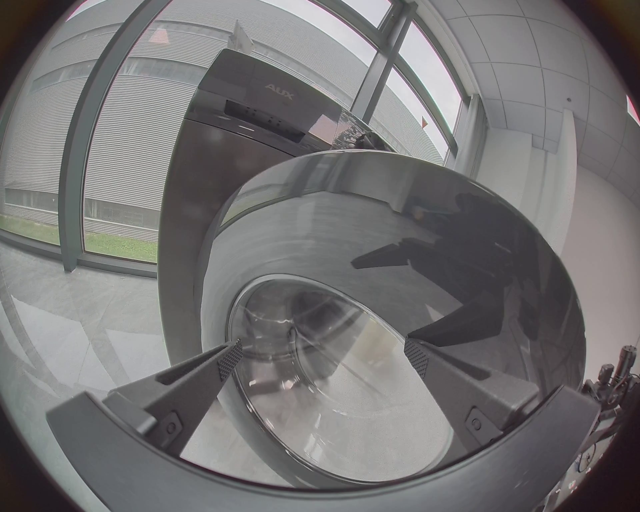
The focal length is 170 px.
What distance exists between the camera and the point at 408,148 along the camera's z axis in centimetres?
125.1

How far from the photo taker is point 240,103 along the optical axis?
0.17 m

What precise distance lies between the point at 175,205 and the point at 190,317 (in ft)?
0.67

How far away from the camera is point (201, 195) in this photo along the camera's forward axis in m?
0.20

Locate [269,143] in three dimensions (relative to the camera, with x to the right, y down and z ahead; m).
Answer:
(-0.071, -0.158, 0.213)

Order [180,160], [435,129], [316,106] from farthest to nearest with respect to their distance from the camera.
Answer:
[435,129], [316,106], [180,160]

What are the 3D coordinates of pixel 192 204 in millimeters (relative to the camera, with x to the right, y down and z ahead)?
(-178, -71, 203)

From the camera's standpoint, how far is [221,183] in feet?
0.69

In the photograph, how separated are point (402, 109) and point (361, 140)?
1.37m

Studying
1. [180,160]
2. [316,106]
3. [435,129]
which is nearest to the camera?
[180,160]

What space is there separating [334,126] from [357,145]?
2.11 inches

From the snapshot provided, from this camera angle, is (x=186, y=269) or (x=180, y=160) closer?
(x=180, y=160)

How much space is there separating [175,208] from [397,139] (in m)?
1.53

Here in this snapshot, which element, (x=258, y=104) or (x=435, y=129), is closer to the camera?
(x=258, y=104)

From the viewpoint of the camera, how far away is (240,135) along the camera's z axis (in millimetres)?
192

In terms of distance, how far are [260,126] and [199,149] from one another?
0.09 metres

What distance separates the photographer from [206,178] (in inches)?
7.78

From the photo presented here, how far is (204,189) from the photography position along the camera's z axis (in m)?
0.20

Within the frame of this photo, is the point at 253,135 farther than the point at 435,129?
No

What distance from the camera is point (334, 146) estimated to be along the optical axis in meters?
0.25

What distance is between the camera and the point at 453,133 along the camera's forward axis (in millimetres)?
1475

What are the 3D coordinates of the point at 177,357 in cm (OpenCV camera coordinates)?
(-32.0, 23.2, 28.1)

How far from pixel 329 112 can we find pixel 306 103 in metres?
0.04
